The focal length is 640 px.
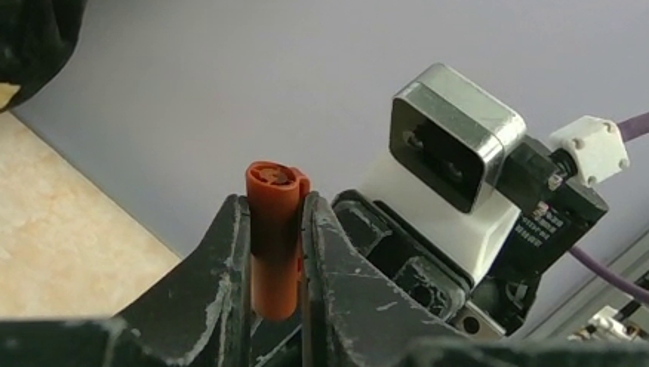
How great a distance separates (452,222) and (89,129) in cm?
72.5

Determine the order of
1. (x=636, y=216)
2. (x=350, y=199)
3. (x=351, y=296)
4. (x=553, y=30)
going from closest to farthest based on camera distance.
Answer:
(x=351, y=296) → (x=350, y=199) → (x=553, y=30) → (x=636, y=216)

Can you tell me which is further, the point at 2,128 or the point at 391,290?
the point at 2,128

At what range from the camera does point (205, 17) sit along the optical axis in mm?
792

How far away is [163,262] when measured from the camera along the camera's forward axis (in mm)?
823

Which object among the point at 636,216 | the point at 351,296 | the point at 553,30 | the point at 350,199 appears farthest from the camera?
the point at 636,216

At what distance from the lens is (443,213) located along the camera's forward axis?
0.800 feet

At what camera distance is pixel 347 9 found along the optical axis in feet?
2.529

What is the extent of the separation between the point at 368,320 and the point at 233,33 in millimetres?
750

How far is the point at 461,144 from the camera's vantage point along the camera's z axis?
21.8 centimetres

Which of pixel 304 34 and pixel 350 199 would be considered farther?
pixel 304 34

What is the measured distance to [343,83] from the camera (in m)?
0.804

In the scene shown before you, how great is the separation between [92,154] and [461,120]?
2.445 ft

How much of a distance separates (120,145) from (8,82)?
0.699 feet

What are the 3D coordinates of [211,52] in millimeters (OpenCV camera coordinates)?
(-147, -169, 807)

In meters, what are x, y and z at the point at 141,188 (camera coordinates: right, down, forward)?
(-0.256, 0.007, 0.880)

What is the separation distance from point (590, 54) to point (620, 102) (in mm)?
70

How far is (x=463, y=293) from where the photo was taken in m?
0.232

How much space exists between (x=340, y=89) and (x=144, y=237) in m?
0.319

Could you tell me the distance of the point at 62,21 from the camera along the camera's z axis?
0.652 metres

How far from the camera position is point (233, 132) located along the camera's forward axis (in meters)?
0.843

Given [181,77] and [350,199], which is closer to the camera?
[350,199]

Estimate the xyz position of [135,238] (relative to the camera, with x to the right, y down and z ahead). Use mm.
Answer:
(-244, 71, 817)
